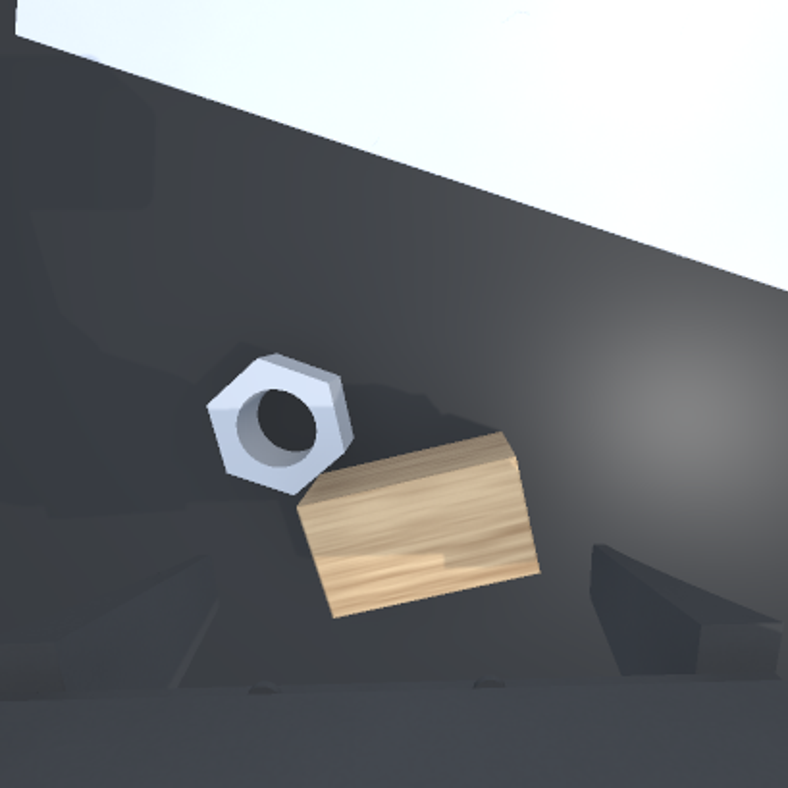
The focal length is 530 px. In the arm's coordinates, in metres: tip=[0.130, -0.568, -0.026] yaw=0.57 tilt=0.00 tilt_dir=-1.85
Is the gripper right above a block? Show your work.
Block: at (419, 525)
Spot straight below the gripper: (406, 548)
Error right in the image ~ 0.004 m
Error up in the image ~ 0.008 m
Image right, in the arm's axes = (cos(yaw), sin(yaw)) = (cos(0.57), sin(0.57)) = (0.842, 0.540)
Image up, in the arm's axes = (-sin(yaw), cos(yaw)) = (-0.540, 0.842)
Move = error right * image right + error up * image up = 0.004 * (0.842, 0.540) + 0.008 * (-0.540, 0.842) = (-0.001, 0.009) m
New position = tip + move = (0.130, -0.568) + (-0.001, 0.009) = (0.129, -0.559) m
Length of the move = sqrt((-0.001)**2 + 0.009**2) = 0.009 m
Lined up (within 0.02 m)? 0.009 < 0.02, so yes
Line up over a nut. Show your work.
Nut: at (255, 446)
Spot straight below the gripper: (406, 548)
Error right in the image ~ -0.050 m
Error up in the image ~ 0.027 m
Image right, in the arm's axes = (cos(yaw), sin(yaw)) = (cos(0.57), sin(0.57)) = (0.842, 0.540)
Image up, in the arm's axes = (-sin(yaw), cos(yaw)) = (-0.540, 0.842)
Move = error right * image right + error up * image up = -0.050 * (0.842, 0.540) + 0.027 * (-0.540, 0.842) = (-0.057, -0.004) m
New position = tip + move = (0.130, -0.568) + (-0.057, -0.004) = (0.073, -0.572) m
Length of the move = sqrt((-0.057)**2 + (-0.004)**2) = 0.057 m
Lined up already (within 0.02 m)? 0.057 >= 0.02, so no
